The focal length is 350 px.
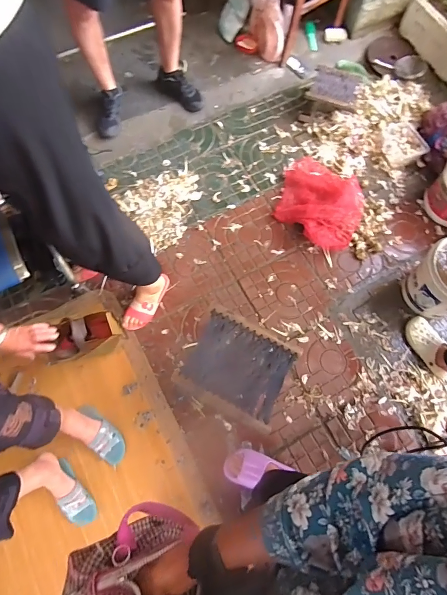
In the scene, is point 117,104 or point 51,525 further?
point 117,104

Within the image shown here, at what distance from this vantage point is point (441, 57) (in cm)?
147.0

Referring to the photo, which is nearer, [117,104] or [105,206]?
[105,206]

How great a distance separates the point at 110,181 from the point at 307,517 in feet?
4.712

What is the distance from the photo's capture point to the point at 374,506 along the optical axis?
28.2cm

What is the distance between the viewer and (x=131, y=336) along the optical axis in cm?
125.3

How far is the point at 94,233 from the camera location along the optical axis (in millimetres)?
834

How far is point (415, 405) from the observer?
1.179 meters

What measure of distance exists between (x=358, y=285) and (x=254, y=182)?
60.9 centimetres

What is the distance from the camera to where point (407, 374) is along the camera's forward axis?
1230 millimetres

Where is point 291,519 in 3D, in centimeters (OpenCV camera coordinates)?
(6.6, 21.6, 34.3)

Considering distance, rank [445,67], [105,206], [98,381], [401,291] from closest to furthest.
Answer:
[105,206] < [98,381] < [401,291] < [445,67]

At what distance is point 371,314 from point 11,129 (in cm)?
122.3

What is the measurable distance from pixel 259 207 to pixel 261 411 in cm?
83.4

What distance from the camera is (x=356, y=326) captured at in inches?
50.44

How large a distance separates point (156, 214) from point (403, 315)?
104.7 cm

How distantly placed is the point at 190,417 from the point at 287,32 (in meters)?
1.611

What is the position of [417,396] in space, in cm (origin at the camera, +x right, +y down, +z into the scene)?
(66.4, 34.0, 118.9)

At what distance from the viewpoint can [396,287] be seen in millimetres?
1339

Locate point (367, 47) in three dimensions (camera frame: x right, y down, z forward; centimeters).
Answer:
(66.7, -115.7, 156.0)

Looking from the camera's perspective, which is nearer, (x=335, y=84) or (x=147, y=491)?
(x=147, y=491)

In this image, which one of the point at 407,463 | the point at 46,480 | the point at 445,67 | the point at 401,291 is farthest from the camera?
the point at 445,67

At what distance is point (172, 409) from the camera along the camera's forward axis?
3.907 feet
